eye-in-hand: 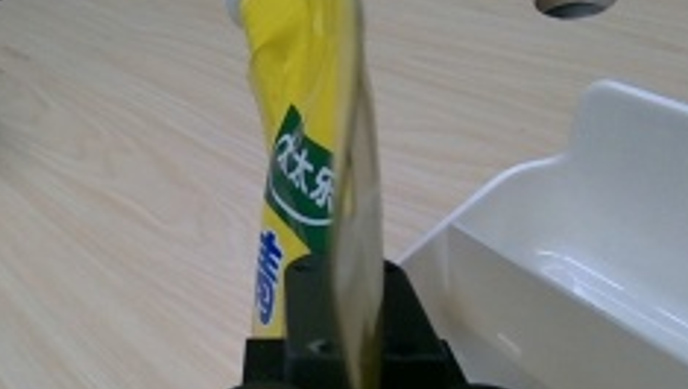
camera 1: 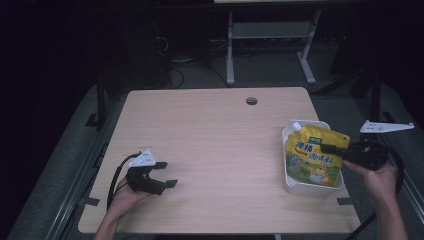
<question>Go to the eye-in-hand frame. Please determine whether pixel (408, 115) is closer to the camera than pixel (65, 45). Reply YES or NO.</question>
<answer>YES</answer>
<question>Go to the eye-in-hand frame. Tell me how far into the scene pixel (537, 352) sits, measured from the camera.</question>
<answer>about 243 mm</answer>
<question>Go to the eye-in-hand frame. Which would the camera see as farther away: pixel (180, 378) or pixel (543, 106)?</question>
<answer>pixel (543, 106)</answer>
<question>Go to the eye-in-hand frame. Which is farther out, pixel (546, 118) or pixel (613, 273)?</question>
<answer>pixel (546, 118)</answer>
